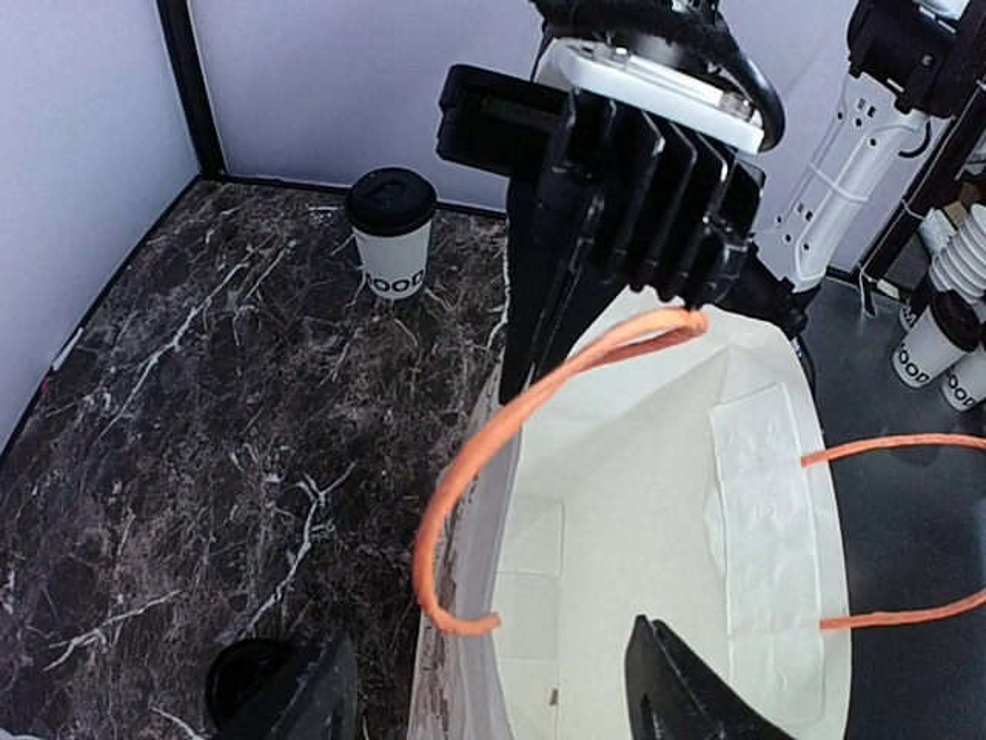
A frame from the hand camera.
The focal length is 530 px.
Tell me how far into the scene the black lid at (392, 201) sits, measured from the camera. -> 467 mm
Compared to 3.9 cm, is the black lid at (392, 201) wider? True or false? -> true
